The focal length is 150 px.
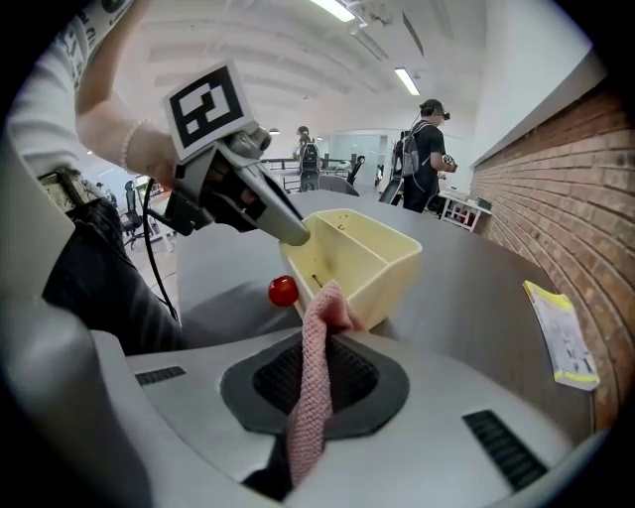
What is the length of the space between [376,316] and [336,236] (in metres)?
0.098

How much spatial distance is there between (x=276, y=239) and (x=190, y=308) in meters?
0.225

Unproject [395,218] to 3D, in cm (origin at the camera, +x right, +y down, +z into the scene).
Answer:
(27.2, -11.8, 50.0)

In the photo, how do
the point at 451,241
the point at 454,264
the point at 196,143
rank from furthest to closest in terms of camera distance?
the point at 451,241, the point at 454,264, the point at 196,143

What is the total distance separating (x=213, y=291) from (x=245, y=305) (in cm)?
6.6

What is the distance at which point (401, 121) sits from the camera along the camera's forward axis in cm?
334.6

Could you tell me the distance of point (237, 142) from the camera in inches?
3.76

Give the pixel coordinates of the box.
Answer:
[352,262]

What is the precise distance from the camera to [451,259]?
0.288 metres

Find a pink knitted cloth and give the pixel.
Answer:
(315, 397)

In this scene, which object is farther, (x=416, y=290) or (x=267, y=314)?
(x=416, y=290)

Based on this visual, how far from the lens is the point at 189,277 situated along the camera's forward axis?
8.64 inches

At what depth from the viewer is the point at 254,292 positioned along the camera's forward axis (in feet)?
0.676

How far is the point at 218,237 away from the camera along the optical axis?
0.352 m

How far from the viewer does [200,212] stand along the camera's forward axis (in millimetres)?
120

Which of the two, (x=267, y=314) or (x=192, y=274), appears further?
(x=192, y=274)

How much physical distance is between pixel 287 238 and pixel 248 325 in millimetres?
116

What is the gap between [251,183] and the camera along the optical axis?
0.110m

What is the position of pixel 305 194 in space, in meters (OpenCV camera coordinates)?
(-0.082, -0.312, 0.793)
